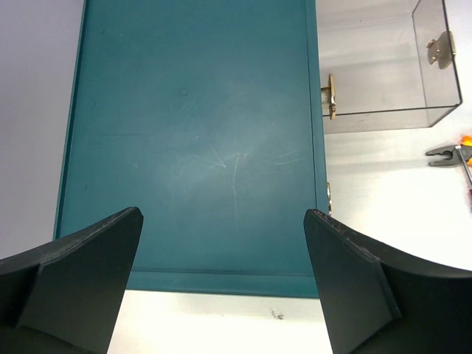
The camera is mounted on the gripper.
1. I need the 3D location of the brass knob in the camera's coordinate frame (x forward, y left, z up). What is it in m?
(0.317, -0.231, 0.146)
